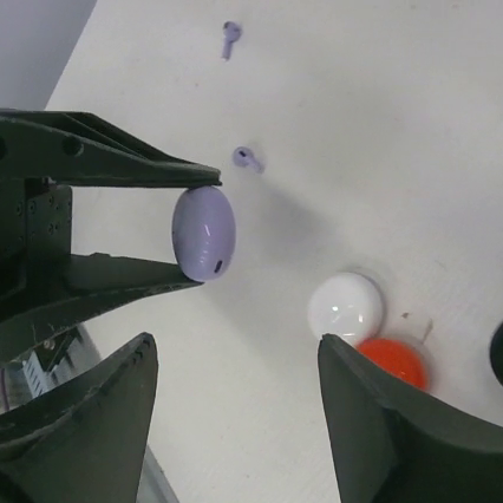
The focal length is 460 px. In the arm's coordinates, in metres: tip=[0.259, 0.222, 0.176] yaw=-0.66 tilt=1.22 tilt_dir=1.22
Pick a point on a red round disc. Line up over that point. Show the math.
Red round disc: pixel (391, 354)
Going straight down, the gripper lands at: (402, 363)
Offset right in the image ~ -0.005 m
Offset up in the image ~ 0.005 m
Image right, in the arm's axes = (cos(yaw), sin(yaw)) = (cos(-0.66), sin(-0.66)) = (0.790, -0.613)
Image up, in the arm's axes = (-sin(yaw), cos(yaw)) = (0.613, 0.790)
Move = offset right * image right + offset up * image up = -0.005 * (0.790, -0.613) + 0.005 * (0.613, 0.790) = (-0.001, 0.007) m
Target = tip + move = (0.259, 0.222) + (-0.001, 0.007) = (0.258, 0.229) m
Distance to move = sqrt((-0.001)**2 + 0.007**2) = 0.007 m
Lined up to begin with (within 0.02 m)? 0.007 < 0.02, so yes
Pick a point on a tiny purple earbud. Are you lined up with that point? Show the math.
Tiny purple earbud: pixel (245, 158)
Going straight down, the gripper lands at: (402, 363)
Offset right in the image ~ -0.117 m
Offset up in the image ~ 0.166 m
Image right, in the arm's axes = (cos(yaw), sin(yaw)) = (cos(-0.66), sin(-0.66)) = (0.790, -0.613)
Image up, in the arm's axes = (-sin(yaw), cos(yaw)) = (0.613, 0.790)
Move = offset right * image right + offset up * image up = -0.117 * (0.790, -0.613) + 0.166 * (0.613, 0.790) = (0.009, 0.203) m
Target = tip + move = (0.259, 0.222) + (0.009, 0.203) = (0.268, 0.425) m
Distance to move = sqrt(0.009**2 + 0.203**2) = 0.203 m
Lined up (within 0.02 m)? 0.203 >= 0.02, so no
